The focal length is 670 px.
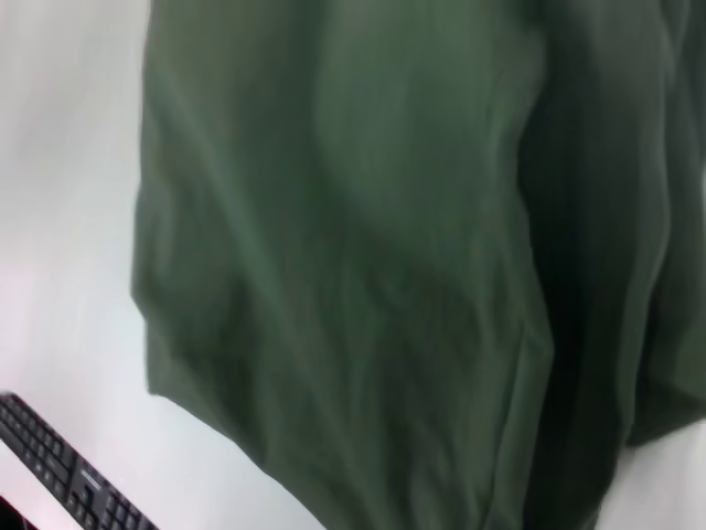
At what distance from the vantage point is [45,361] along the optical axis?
444 millimetres

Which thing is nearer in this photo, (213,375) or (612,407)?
(612,407)

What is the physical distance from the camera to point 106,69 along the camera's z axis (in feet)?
1.359

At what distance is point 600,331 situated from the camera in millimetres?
220

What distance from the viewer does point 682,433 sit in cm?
21.6

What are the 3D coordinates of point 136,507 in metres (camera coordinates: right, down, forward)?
(-0.125, 0.135, 0.378)

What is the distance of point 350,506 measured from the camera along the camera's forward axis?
27.4 centimetres

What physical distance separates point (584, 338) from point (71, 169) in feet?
1.137

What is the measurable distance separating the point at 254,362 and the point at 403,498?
0.094m

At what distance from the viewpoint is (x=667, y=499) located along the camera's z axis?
0.216 m

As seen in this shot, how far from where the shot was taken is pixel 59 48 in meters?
0.448

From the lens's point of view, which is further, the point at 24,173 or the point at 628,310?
the point at 24,173

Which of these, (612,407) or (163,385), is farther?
(163,385)

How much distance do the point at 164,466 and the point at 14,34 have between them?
0.332m

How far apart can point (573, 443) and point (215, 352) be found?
0.167m

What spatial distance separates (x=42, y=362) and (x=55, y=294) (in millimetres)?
47

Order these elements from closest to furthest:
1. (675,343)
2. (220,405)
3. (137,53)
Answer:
(675,343)
(220,405)
(137,53)

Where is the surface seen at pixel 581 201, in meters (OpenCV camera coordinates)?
(0.074, -0.022, 0.223)

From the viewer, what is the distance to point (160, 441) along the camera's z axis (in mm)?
371

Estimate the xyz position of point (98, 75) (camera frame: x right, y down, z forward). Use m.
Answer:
(-0.162, -0.119, 0.419)

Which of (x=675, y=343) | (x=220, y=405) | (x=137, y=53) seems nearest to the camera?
(x=675, y=343)

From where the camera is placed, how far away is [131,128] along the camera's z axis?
39.7cm

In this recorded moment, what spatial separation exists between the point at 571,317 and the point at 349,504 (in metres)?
0.121
